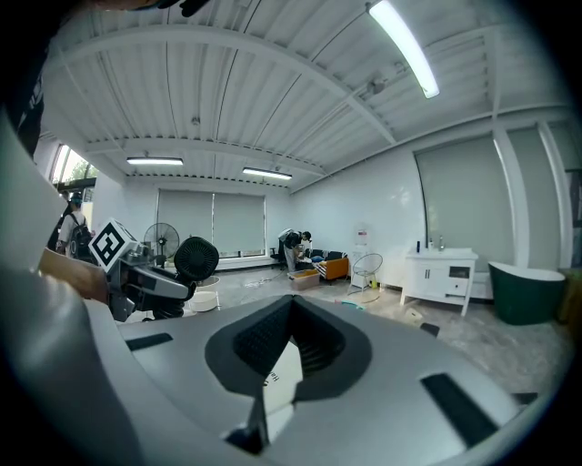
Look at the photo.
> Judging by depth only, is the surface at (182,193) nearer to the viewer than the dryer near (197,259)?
No.
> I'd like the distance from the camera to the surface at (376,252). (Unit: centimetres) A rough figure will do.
246
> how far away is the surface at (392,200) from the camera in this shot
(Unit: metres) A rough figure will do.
2.21
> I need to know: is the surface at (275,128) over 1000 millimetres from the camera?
Yes.
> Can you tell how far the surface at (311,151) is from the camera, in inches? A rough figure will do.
104
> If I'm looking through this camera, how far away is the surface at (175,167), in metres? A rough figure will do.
2.75
